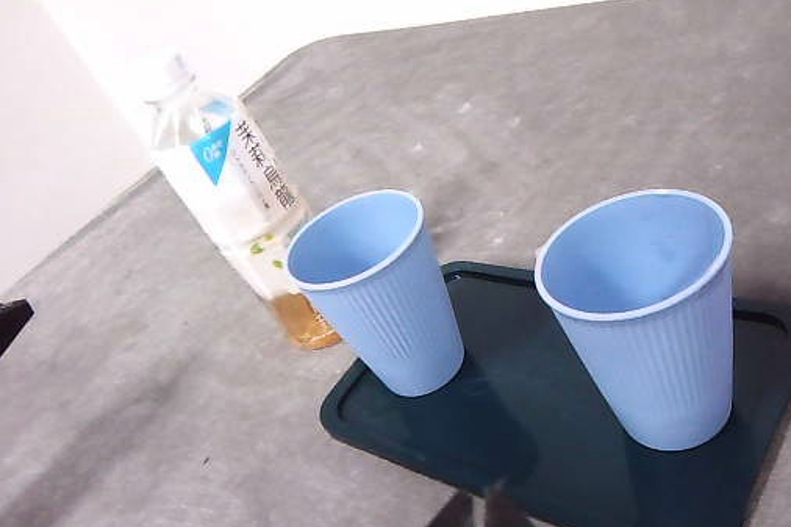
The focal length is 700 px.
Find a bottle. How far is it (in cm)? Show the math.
Position in the image: (210, 150)
Edge pixels: (149, 58), (337, 339)
Size in the image = sqrt((337 - 149)**2 + (339 - 58)**2) = 338 px
Physical size ~ 20.6 cm
Depth = focal length * physical size / size in the image = 700 * 20.6 / 338 = 42.7 cm
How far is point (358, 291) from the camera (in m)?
0.361
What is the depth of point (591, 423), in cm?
37.4
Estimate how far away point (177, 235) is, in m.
0.720
